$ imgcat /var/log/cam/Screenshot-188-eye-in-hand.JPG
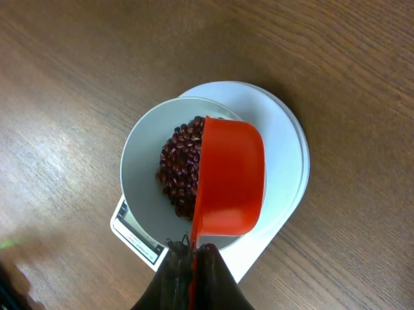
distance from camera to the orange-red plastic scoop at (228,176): 13 centimetres
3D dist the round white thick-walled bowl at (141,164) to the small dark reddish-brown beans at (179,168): 3 centimetres
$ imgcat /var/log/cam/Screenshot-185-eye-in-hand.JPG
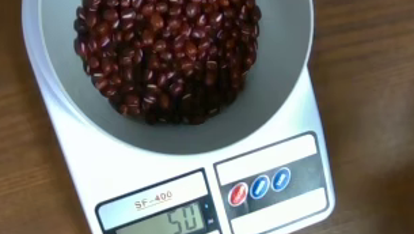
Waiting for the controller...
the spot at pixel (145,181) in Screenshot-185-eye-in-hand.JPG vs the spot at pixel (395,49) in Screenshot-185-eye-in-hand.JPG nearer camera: the spot at pixel (145,181) in Screenshot-185-eye-in-hand.JPG
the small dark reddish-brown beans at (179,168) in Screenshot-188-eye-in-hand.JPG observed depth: 25 centimetres
